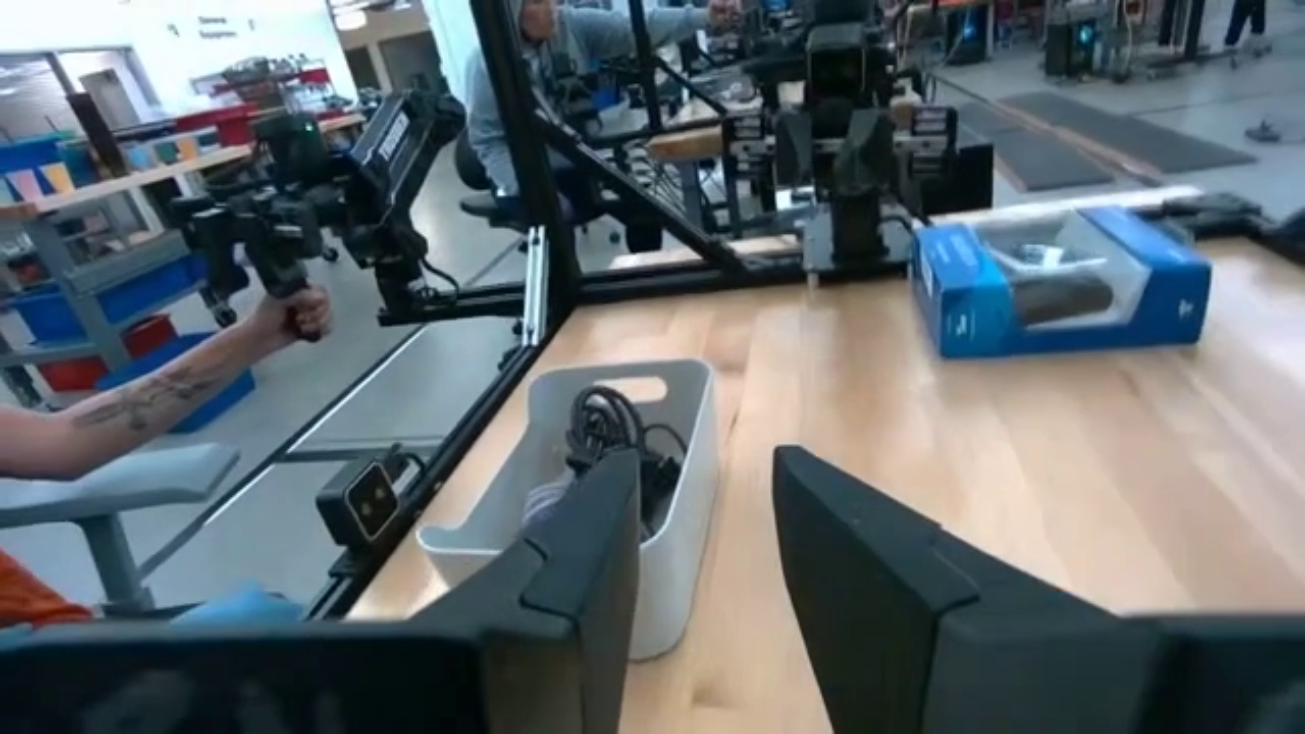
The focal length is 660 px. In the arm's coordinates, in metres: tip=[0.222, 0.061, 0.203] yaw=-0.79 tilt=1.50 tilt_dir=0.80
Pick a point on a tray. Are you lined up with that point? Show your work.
Tray: pixel (673, 518)
Going straight down, the gripper lands: below the image
Gap right in the image ≈ -0.028 m
Gap up in the image ≈ 0.172 m
Image right, in the arm's axes = (cos(yaw), sin(yaw)) = (cos(-0.79), sin(-0.79)) = (0.704, -0.710)
Image up, in the arm's axes = (-sin(yaw), cos(yaw)) = (0.710, 0.704)
Move = gap right × image right + gap up × image up = -0.028 × (0.704, -0.710) + 0.172 × (0.710, 0.704) = (0.102, 0.141) m
Goal = tip + move = (0.222, 0.061) + (0.102, 0.141) = (0.324, 0.202) m
Length of the move = √(0.102² + 0.141²) = 0.174 m
Lined up (within 0.02 m)? 0.174 ≥ 0.02, so no
